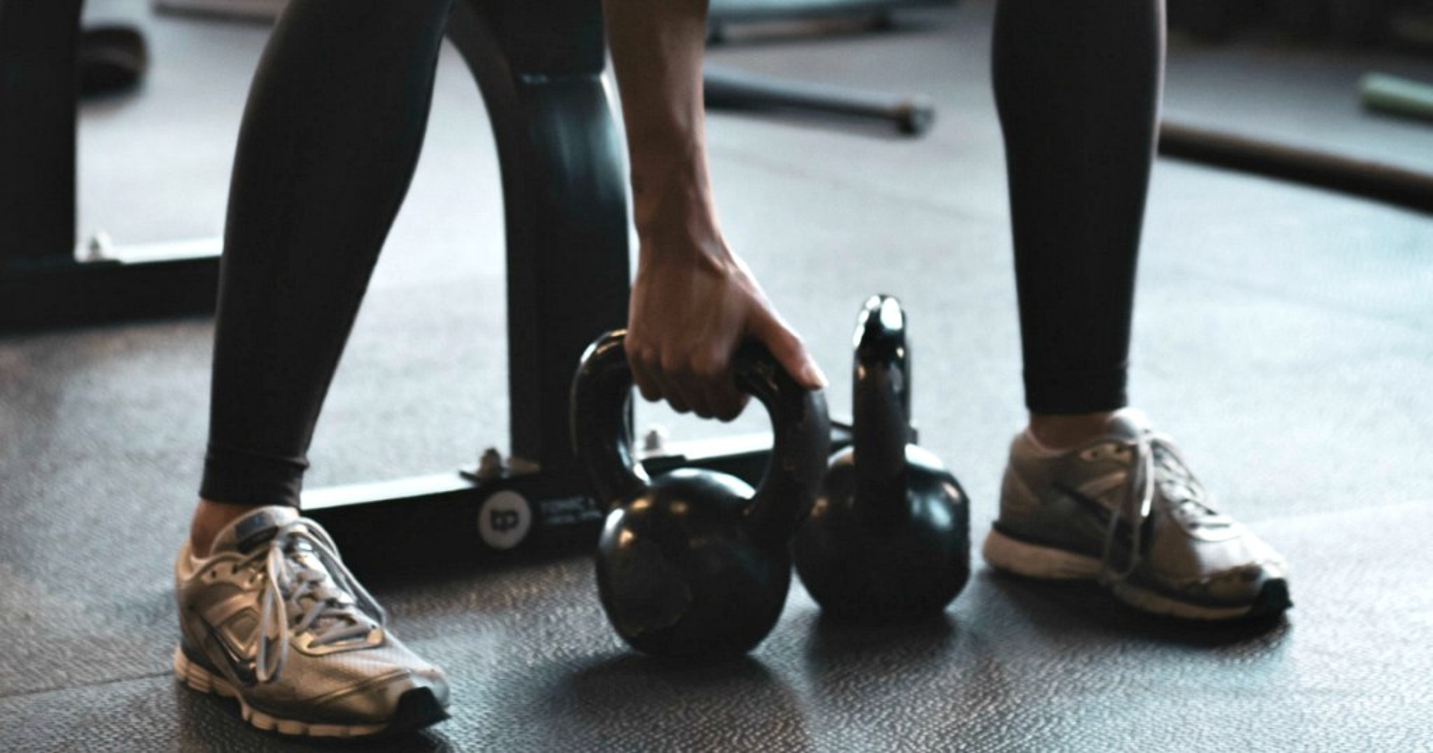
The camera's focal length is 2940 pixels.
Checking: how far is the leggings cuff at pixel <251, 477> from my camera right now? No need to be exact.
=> Approx. 217 cm.
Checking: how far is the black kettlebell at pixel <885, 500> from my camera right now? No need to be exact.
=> Approx. 227 cm.
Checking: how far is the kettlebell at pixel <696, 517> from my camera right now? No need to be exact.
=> Approx. 219 cm.
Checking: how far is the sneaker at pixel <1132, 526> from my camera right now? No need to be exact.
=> Approx. 236 cm.
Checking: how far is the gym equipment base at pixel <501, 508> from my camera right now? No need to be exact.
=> Approx. 248 cm.
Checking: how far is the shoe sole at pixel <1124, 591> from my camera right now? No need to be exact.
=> Approx. 237 cm.
